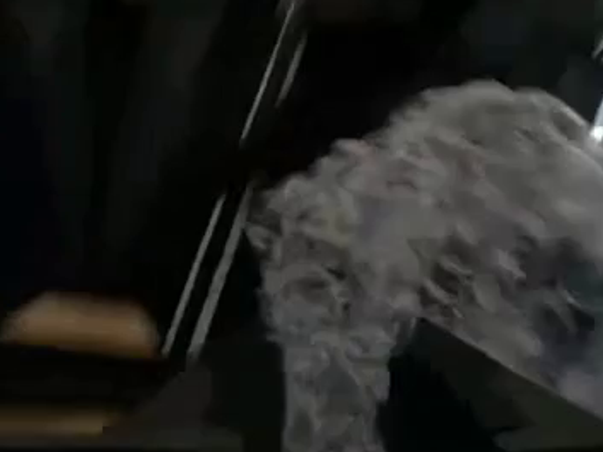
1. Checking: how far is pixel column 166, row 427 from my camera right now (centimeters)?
~5.7 cm
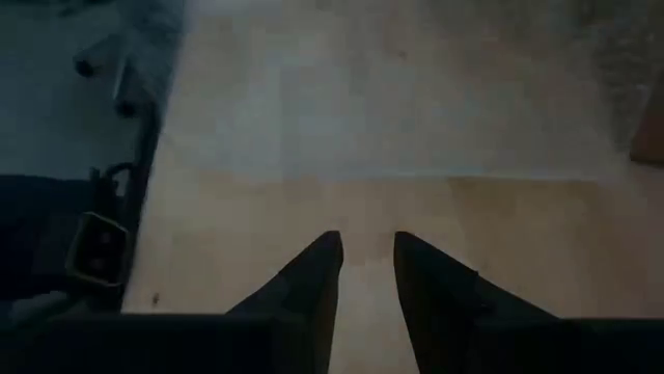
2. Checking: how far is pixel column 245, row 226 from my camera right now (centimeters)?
~25.9 cm
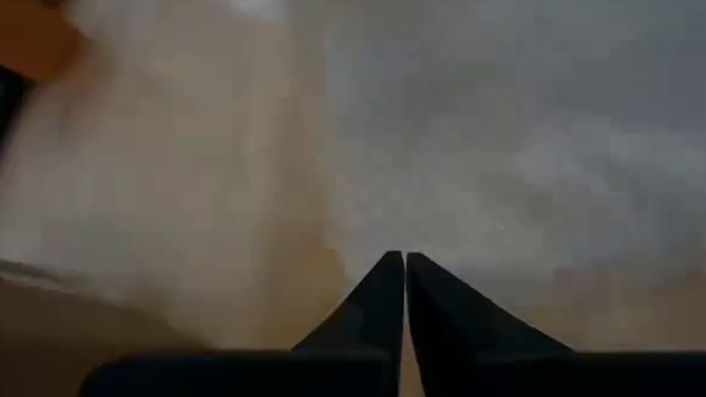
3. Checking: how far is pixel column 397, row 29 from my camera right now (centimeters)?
~25.9 cm
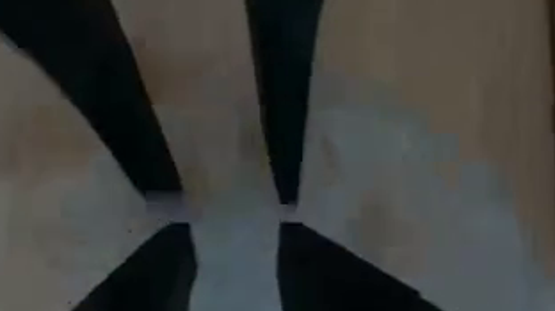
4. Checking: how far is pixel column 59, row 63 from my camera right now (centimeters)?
~12.3 cm
